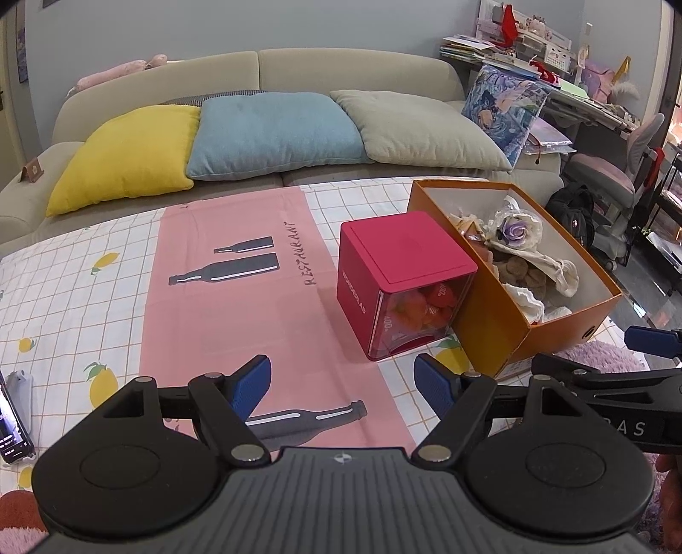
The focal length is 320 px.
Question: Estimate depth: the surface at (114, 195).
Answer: 0.569 m

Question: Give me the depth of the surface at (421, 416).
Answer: 0.313 m

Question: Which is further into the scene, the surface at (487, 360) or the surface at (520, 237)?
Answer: The surface at (520, 237)

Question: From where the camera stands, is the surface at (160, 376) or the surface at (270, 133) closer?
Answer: The surface at (160, 376)

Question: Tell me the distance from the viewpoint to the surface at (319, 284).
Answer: 0.446 m

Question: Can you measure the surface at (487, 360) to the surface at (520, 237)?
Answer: 0.188 m

